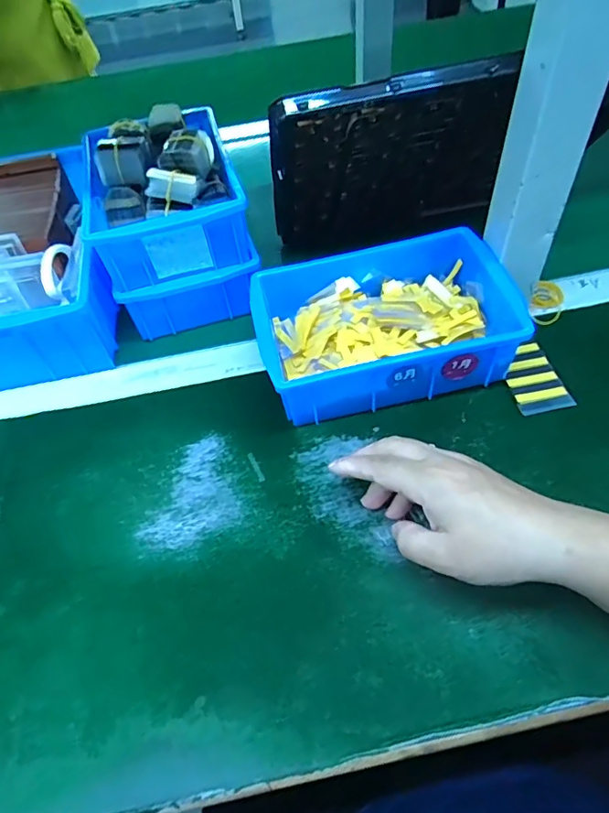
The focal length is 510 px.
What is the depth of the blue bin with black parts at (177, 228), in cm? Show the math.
Edge pixels: (105, 128), (147, 287)
True size ~ 15.4 cm
Size in the image = sqrt((147 - 105)**2 + (287 - 128)**2) = 164 px
Distance from the camera = focal length * true size / size in the image = 510 * 15.4 / 164 = 47.9 cm
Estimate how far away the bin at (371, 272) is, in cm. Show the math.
Edge pixels: (259, 353), (523, 294)
True size ~ 23.1 cm
Size in the image = sqrt((523 - 259)**2 + (353 - 294)**2) = 271 px
Distance from the camera = focal length * true size / size in the image = 510 * 23.1 / 271 = 43.5 cm
